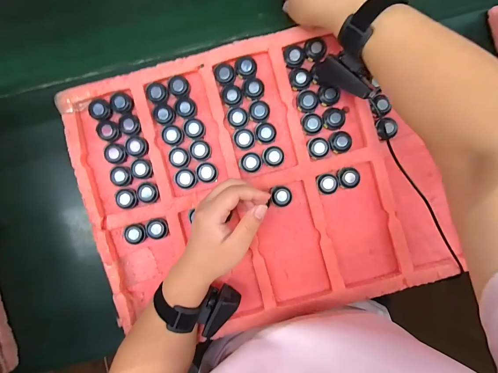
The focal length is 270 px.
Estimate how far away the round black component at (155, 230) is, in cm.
37.3
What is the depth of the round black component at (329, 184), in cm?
37.6
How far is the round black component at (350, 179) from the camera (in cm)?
37.3
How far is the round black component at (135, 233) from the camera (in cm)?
37.3
